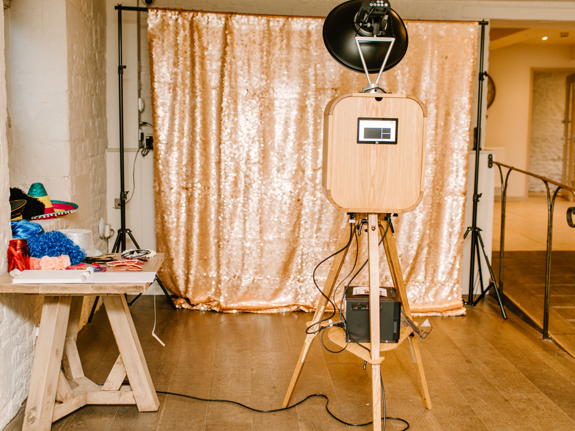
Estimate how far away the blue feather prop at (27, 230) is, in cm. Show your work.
Opposite edges: (12, 233), (43, 228)
True size ~ 13.6 cm
Apparent size = sqrt((43 - 12)**2 + (233 - 228)**2) = 31 px
Focal length ~ 520 px
Depth = focal length * true size / apparent size = 520 * 13.6 / 31 = 228.1 cm
